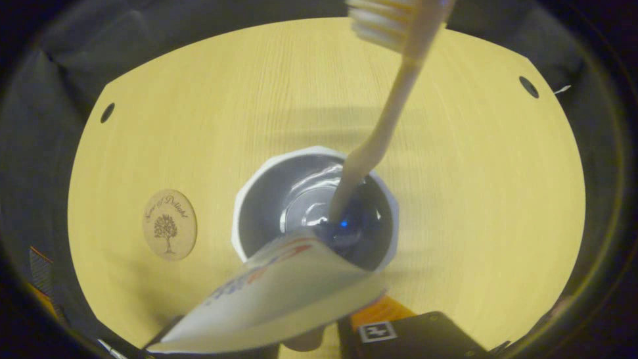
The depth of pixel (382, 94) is 21.0 cm.
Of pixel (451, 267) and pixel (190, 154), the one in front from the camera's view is pixel (451, 267).
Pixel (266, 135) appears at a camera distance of 20.7 cm.
